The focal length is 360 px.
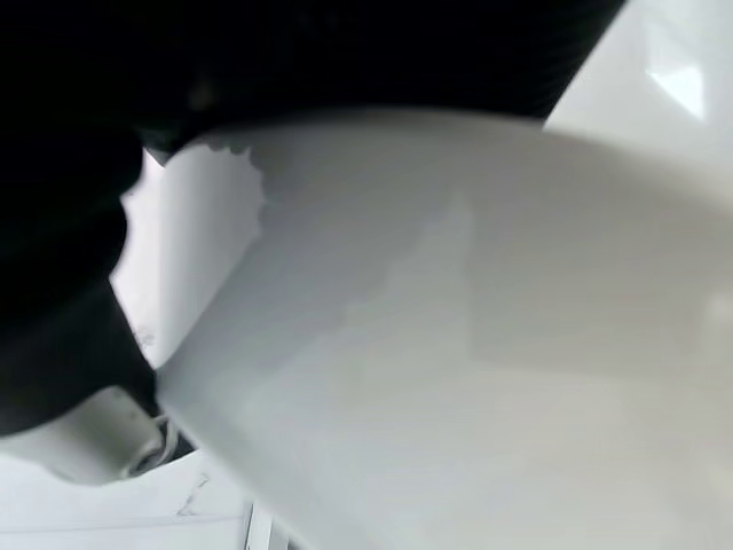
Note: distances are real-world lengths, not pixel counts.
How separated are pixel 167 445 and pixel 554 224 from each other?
113 millimetres

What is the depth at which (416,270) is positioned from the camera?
0.231 feet

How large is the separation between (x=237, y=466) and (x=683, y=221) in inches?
4.28

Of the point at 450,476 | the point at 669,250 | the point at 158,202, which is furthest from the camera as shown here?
the point at 158,202

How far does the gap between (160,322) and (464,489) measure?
0.370 metres

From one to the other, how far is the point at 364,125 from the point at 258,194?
0.085ft

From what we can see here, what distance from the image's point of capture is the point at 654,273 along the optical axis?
0.076 m

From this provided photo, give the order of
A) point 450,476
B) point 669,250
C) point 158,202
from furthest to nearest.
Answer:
1. point 158,202
2. point 669,250
3. point 450,476

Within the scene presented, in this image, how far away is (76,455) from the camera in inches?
3.55

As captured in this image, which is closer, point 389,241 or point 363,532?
point 389,241

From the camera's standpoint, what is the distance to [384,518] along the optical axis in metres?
0.115

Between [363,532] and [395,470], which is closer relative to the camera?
[395,470]

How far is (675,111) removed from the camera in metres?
0.206

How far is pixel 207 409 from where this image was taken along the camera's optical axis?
3.41 inches

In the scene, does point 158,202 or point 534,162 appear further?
point 158,202

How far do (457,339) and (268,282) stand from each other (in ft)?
0.133

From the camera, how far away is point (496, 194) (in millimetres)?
67

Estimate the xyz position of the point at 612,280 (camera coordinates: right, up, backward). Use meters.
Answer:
(0.054, 0.003, -0.074)

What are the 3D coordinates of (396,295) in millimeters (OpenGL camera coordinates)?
(9, 0, -71)

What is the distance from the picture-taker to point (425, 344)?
0.226 ft

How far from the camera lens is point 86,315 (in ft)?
0.227

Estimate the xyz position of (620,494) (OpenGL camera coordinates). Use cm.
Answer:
(4.3, -3.2, -5.8)

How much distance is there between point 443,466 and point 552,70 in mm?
73
